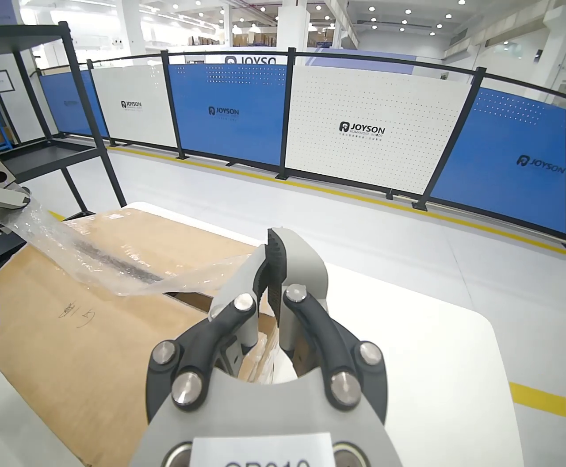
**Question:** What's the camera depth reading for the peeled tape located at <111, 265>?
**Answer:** Depth: 240 mm.

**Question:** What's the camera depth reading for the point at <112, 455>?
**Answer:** Depth: 133 mm.

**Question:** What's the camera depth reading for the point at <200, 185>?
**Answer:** Depth: 2157 mm.

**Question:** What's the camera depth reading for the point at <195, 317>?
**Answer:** Depth: 191 mm.

